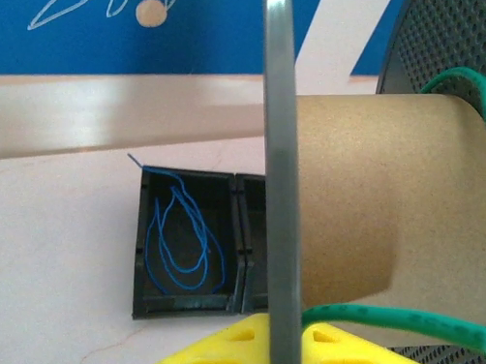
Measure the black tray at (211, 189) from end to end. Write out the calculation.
Actual size ≈ 18.1 cm
Opposite edges: (187, 315), (193, 171)
Size in the image = sqrt((193 - 187)^2 + (315 - 171)^2) = 144 px
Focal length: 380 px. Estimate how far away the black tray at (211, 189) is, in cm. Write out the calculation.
Depth = focal length * actual size / size in the image = 380 * 18.1 / 144 = 47.8 cm
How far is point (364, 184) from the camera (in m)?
0.100
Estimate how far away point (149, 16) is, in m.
0.450
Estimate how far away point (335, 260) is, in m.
0.098
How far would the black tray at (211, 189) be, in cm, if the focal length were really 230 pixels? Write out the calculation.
Depth = focal length * actual size / size in the image = 230 * 18.1 / 144 = 28.9 cm
